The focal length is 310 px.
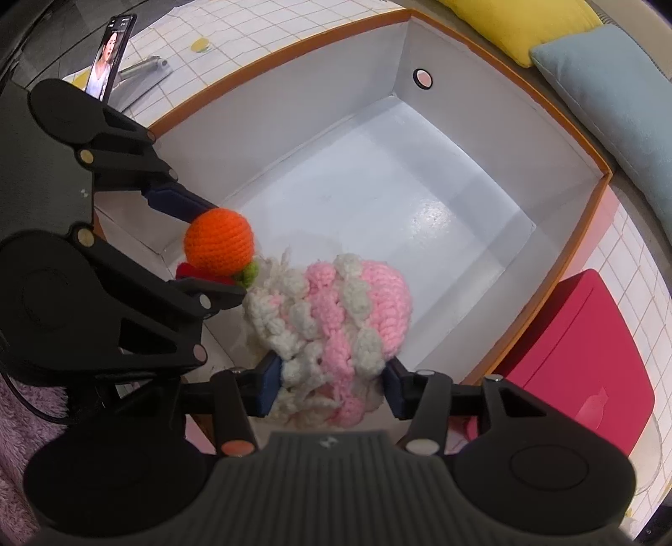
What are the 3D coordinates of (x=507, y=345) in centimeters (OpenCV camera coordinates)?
(7.6, 2.6, 11.8)

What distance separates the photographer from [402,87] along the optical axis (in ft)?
0.891

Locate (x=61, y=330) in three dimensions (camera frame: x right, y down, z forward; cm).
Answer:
(-7.4, 1.3, 6.2)

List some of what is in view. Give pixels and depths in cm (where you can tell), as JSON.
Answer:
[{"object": "ball", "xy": [219, 241], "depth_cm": 15.9}, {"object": "phone", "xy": [109, 55]}]

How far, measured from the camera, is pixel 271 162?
0.865ft

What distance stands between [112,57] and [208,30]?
19.2cm

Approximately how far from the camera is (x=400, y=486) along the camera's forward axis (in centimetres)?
4.5

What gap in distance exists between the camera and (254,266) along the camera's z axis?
0.176 metres

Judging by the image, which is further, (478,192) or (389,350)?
(478,192)

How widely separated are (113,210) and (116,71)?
227 millimetres

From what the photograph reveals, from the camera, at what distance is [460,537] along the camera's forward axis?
32 mm

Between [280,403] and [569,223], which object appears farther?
[569,223]

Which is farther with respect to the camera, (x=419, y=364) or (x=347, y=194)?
(x=347, y=194)

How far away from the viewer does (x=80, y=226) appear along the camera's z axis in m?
0.081

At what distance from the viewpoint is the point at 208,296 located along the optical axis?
0.457 ft

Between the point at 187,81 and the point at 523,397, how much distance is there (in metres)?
0.436

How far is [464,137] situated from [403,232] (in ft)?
0.389

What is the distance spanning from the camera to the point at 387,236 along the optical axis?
0.252m
